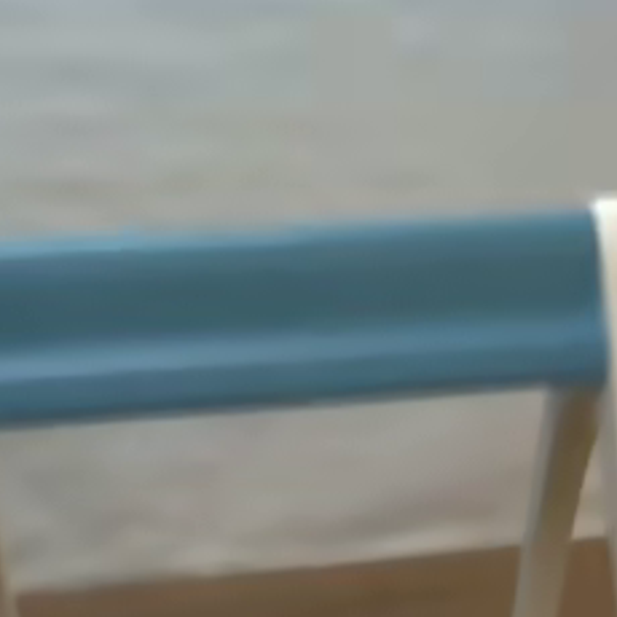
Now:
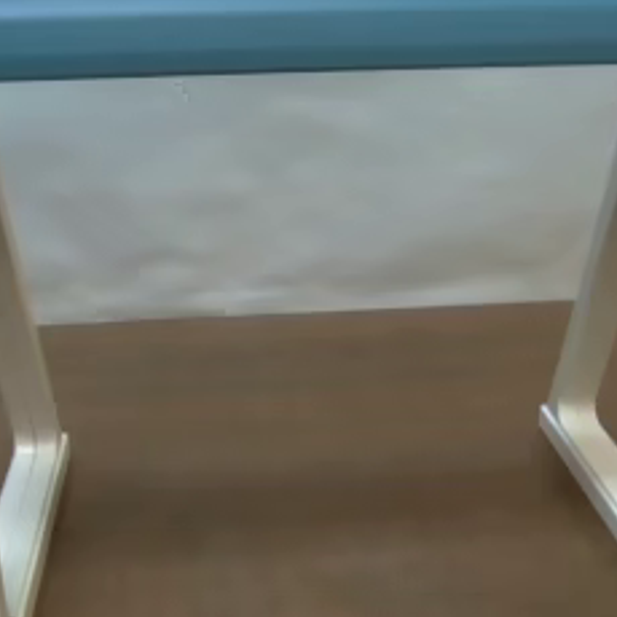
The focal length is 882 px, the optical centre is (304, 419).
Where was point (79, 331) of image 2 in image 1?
[56, 596]
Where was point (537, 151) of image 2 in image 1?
[479, 411]
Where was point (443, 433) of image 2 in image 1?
out of view
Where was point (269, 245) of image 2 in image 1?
[237, 506]
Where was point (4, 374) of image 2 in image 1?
out of view
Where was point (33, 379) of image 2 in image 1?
out of view
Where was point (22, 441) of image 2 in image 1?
out of view
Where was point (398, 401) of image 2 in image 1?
out of view
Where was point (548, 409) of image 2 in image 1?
out of view
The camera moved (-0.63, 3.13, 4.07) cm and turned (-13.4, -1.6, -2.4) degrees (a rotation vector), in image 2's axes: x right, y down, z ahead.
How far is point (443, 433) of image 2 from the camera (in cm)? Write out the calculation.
In image 1: out of view, so can't triangulate
Estimated depth ≈ 49.6 cm
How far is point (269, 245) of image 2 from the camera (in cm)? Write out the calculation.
In image 1: (237, 506)
Lens distortion: small
With the camera's turn undone = (237, 506) rotated by (13.4, 1.6, 2.4) degrees = (262, 296)
Shift in y = 296 - 245 = 51 px
Pixels from centre = 296 - 419 = -123 px
Depth = (focal length · move down - pixels from centre · move ahead) / shift = (882 · 3.13 - (-123) · 4.07) / 51 = (2760.66 - (-500.61)) / 51 = 3261.27 / 51 = 63.9 cm
